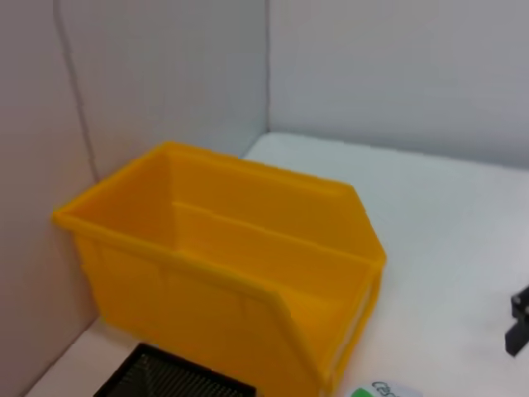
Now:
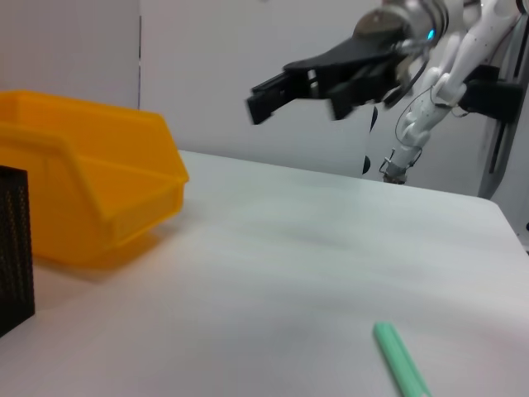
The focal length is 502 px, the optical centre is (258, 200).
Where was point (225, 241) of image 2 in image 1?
[433, 330]
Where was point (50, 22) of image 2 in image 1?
[188, 36]
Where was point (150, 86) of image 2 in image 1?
[285, 65]
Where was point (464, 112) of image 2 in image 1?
out of view
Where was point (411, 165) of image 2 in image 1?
out of view
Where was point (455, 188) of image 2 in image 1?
out of view
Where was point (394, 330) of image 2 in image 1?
out of view
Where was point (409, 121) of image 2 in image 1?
out of view
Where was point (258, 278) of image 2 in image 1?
out of view
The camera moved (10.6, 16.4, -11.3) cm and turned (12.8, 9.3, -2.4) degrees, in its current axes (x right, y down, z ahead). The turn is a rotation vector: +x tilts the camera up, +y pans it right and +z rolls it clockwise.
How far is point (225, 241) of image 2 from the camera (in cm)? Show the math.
In image 1: (433, 330)
Lens distortion: small
Corrected for the turn = (433, 330) rotated by (-12.8, -9.3, 2.4) degrees = (349, 457)
Disparity in y = 457 - 241 = 216 px
Pixels from centre = 457 - 200 = 257 px
Depth = (focal length · move down - pixels from centre · move ahead) / disparity = (502 · 16.4 - 257 · (-11.3)) / 216 = (8232.8 - (-2904.1)) / 216 = 11136.9 / 216 = 51.6 cm
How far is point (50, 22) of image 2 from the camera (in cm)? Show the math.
In image 1: (188, 36)
Lens distortion: small
Corrected for the turn = (188, 36) rotated by (-12.8, -9.3, 2.4) degrees = (112, 146)
Disparity in y = 146 - 22 = 124 px
Pixels from centre = 146 - 200 = -54 px
Depth = (focal length · move down - pixels from centre · move ahead) / disparity = (502 · 16.4 - (-54) · (-11.3)) / 124 = (8232.8 - 610.2) / 124 = 7622.6 / 124 = 61.5 cm
